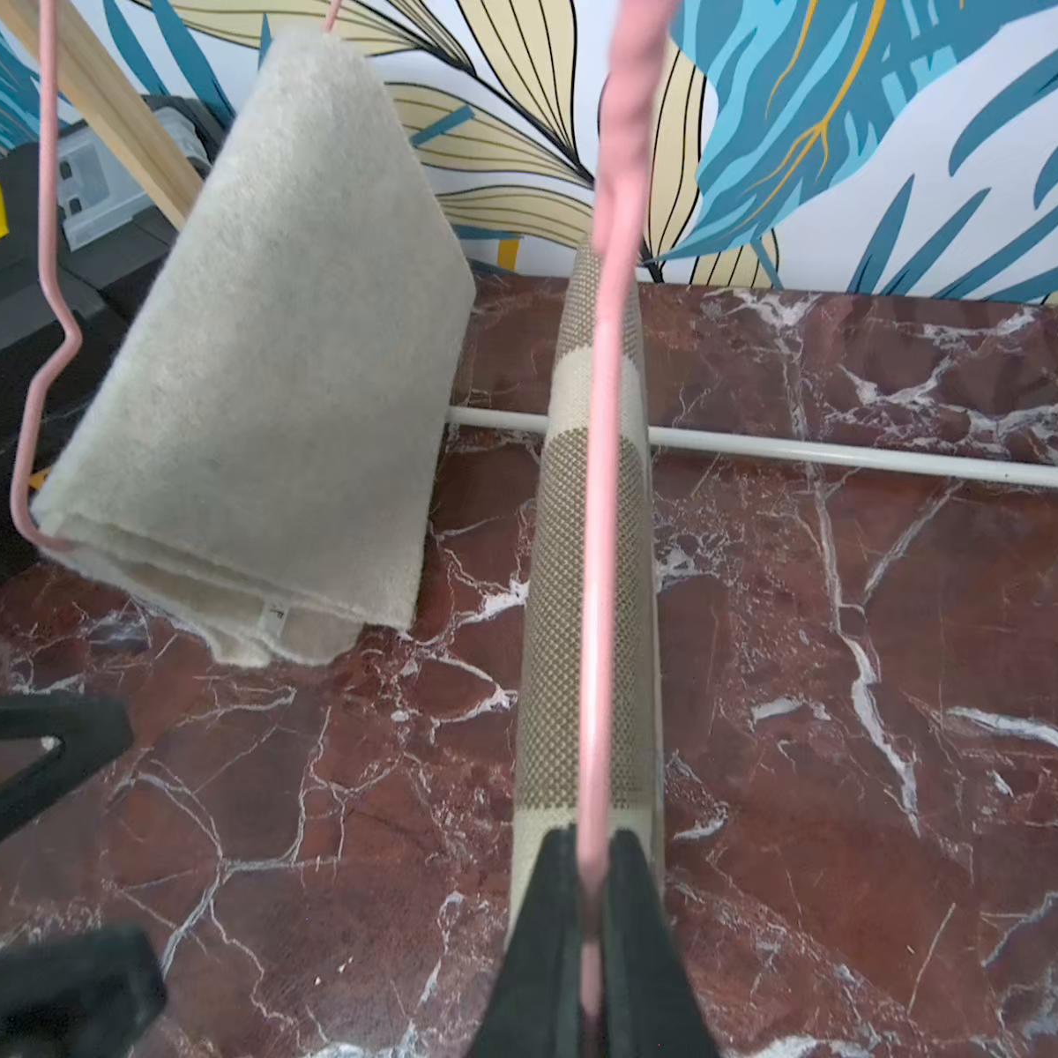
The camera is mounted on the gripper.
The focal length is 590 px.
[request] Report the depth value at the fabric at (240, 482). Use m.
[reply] About 0.278 metres.
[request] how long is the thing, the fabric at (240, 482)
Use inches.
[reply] About 11.5 inches.
